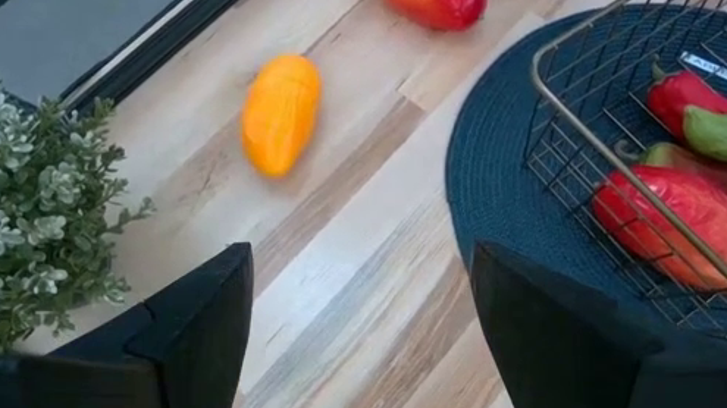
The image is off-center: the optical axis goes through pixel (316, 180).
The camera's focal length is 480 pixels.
Input: What is the 3D position of the orange pepper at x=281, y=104 relative to the camera, given as x, y, z in cm with axes x right, y down, z forward?
Output: (-2.9, -6.0, 37.8)
